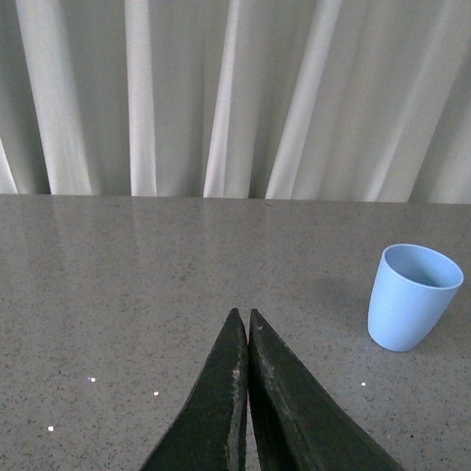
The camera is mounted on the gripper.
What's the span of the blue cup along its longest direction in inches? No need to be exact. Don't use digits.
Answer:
five inches
